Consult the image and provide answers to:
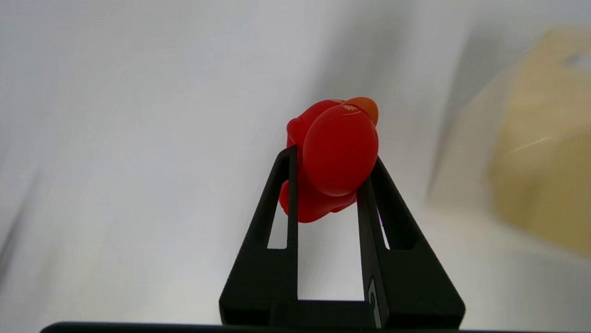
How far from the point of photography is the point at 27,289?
1.011 ft

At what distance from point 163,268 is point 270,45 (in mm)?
273

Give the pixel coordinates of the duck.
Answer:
(334, 157)

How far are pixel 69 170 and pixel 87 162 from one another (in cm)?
2.3

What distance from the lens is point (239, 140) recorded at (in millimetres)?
327

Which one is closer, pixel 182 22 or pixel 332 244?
pixel 332 244

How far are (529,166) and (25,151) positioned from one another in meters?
0.553

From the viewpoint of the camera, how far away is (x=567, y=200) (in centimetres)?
27.9

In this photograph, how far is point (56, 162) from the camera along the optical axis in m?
0.342

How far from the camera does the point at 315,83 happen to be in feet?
1.102

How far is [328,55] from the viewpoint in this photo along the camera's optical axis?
343mm

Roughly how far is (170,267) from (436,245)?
0.262 metres

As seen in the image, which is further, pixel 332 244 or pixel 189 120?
pixel 189 120

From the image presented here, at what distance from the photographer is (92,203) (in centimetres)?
32.5

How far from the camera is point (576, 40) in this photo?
320mm

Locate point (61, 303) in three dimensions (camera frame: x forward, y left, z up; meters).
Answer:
(0.301, 0.239, -0.137)

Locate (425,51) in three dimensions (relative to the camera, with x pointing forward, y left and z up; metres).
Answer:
(0.332, -0.145, 0.131)
